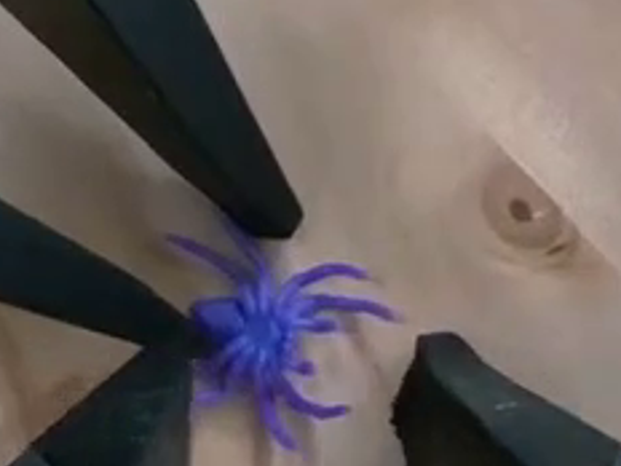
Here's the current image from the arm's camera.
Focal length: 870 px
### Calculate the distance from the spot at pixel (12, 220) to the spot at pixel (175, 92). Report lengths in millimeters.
Roughly 25 mm.

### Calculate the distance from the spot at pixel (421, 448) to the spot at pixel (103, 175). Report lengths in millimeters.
Roughly 62 mm.

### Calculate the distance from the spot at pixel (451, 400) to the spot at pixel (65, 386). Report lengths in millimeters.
Roughly 57 mm.

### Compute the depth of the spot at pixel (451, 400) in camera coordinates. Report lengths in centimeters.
It's about 9.0 cm away.

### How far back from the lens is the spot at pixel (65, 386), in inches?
4.7 in, roughly.

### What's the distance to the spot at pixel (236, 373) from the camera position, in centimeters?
It's about 11.4 cm away.

